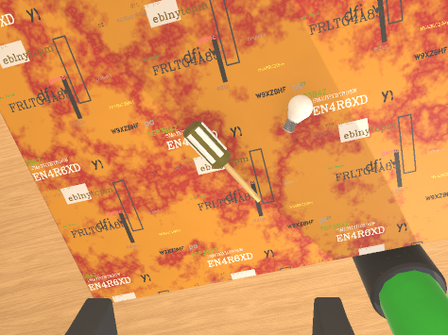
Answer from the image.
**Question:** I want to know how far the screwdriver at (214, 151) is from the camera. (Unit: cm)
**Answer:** Its depth is about 37.3 centimetres.

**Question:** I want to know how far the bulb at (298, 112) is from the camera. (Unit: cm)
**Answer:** Its depth is about 35.1 centimetres.

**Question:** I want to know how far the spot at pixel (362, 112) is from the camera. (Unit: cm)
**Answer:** Its depth is about 37.0 centimetres.

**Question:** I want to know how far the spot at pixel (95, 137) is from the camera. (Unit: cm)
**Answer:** Its depth is about 40.2 centimetres.

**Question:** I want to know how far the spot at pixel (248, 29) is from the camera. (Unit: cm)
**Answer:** Its depth is about 34.8 centimetres.

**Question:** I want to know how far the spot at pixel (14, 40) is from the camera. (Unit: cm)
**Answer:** Its depth is about 36.8 centimetres.

